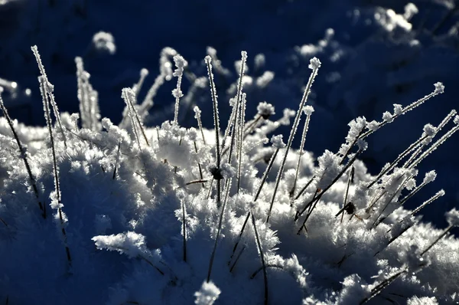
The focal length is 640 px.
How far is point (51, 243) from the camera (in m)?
0.340
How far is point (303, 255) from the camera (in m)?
0.369
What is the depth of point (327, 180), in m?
0.370
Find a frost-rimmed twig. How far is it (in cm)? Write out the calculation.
Pixel: (55, 166)
Endpoints: (41, 76), (69, 266)
Size in pixels = √((69 − 41)² + (266 − 76)²) = 192 px
Real size ≈ 10.0 cm
Depth = focal length × real size / size in pixels = 640 × 10.0 / 192 = 33.3 cm
